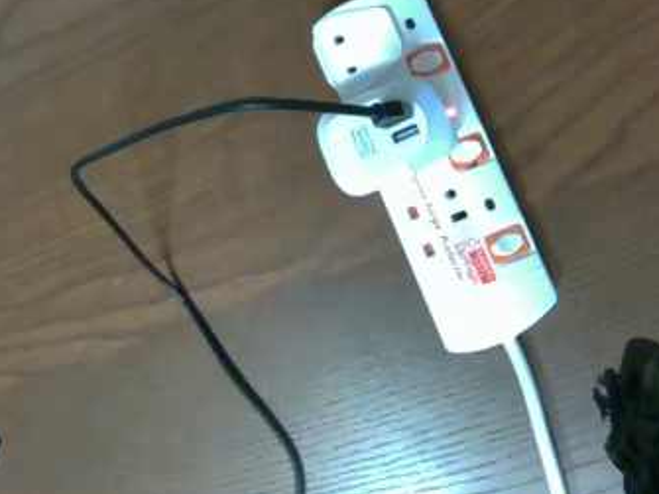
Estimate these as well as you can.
- What lateral offset do the fingertips have to make up to be aligned with the socket near <382, 52> (mm)?
= right by 61
- Still short of the socket near <382, 52> after the jaws advance 100 mm straight ahead? True or false?
= true
